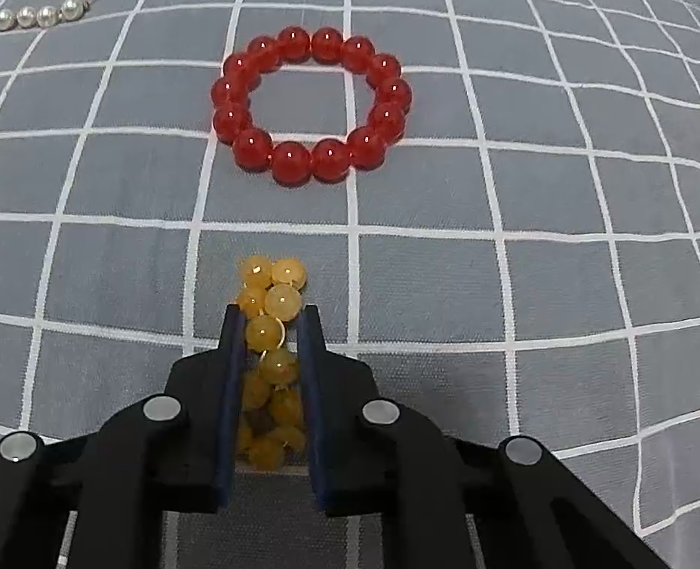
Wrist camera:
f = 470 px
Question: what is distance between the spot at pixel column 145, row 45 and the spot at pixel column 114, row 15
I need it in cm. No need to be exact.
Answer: Roughly 3 cm.

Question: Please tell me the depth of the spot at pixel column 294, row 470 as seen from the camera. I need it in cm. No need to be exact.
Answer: Approximately 12 cm.

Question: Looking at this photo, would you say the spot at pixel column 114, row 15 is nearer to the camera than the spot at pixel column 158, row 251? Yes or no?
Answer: No.

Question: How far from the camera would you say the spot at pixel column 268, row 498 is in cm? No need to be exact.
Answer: I'd estimate 12 cm.

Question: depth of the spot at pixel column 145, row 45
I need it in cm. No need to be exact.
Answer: That's 16 cm.

